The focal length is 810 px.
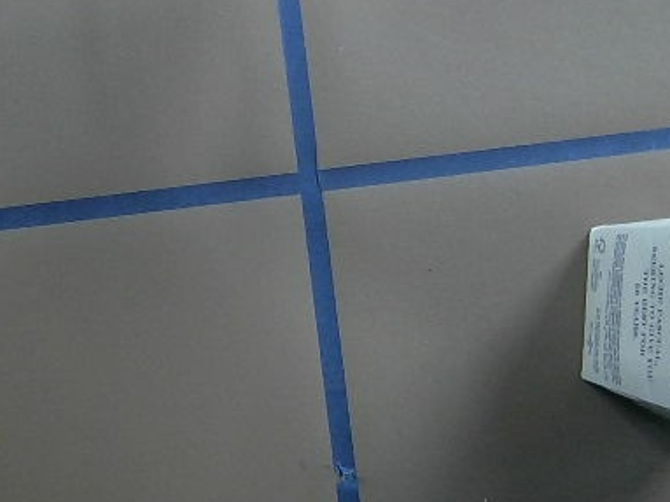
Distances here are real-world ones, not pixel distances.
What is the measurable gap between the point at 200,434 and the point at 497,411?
135mm

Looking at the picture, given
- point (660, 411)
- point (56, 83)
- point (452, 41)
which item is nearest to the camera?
point (660, 411)

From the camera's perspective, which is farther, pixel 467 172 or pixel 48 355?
pixel 467 172

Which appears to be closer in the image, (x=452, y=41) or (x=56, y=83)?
(x=56, y=83)

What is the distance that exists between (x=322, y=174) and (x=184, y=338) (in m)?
0.096

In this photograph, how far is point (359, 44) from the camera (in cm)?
36.7

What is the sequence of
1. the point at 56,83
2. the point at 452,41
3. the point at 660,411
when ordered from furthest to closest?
the point at 452,41
the point at 56,83
the point at 660,411

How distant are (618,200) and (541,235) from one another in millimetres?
39

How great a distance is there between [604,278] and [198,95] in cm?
19.5

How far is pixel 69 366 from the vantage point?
1.153 feet

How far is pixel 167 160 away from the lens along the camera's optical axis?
14.01 inches

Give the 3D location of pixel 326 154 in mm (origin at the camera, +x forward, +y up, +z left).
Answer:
(365, 43, 4)

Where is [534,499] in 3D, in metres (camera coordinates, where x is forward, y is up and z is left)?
(0.380, -0.113, -0.090)

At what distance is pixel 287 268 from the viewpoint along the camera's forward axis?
364 millimetres

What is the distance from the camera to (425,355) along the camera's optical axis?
37.3cm

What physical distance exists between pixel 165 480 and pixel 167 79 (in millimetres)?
178

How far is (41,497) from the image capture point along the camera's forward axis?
35.1cm

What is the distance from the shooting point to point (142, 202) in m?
0.355

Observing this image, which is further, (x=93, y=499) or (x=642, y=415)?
(x=642, y=415)

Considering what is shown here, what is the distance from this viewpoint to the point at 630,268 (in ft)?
1.134

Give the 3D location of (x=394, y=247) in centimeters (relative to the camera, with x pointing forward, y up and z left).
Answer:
(37.0, 0.2, -2.6)

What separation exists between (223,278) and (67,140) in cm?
9.2

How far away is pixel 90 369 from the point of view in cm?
35.3
